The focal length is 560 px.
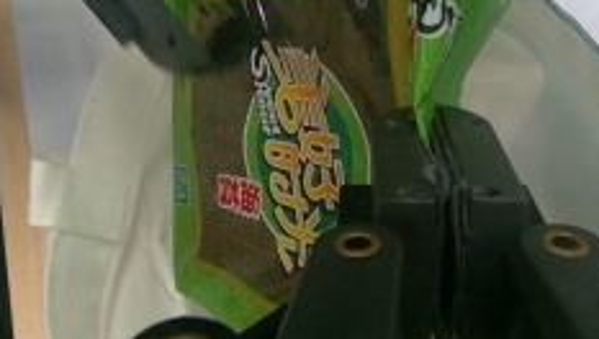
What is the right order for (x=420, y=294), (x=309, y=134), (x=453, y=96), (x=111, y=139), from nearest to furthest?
1. (x=420, y=294)
2. (x=453, y=96)
3. (x=309, y=134)
4. (x=111, y=139)

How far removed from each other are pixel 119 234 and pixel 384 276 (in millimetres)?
194

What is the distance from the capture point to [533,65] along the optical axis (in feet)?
0.74

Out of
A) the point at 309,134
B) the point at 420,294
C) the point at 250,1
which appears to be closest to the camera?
the point at 420,294

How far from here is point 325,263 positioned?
0.222 ft

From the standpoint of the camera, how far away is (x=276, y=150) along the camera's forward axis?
0.15 meters

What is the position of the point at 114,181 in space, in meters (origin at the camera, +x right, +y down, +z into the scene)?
(-0.074, 0.004, 0.240)

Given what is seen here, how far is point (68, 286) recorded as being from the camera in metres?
0.22

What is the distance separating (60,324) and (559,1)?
311mm

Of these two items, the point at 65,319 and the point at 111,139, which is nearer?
the point at 65,319

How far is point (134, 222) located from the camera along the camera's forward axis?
25.1 centimetres

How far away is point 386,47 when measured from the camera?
0.10 metres

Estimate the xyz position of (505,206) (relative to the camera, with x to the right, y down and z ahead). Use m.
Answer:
(0.027, 0.005, 0.072)

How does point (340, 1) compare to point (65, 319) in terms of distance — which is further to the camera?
point (65, 319)

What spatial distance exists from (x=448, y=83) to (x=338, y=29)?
0.097 ft

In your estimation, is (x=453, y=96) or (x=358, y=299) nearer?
(x=358, y=299)

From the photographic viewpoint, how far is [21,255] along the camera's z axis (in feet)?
1.14

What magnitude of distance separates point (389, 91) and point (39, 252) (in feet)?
0.97

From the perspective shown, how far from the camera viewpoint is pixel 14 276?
13.57 inches

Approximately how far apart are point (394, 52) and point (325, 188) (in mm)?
40

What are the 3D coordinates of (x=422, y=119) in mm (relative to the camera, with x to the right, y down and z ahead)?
(22, -9, 95)

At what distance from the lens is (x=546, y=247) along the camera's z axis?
66 millimetres

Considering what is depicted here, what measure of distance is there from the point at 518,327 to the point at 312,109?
0.07m
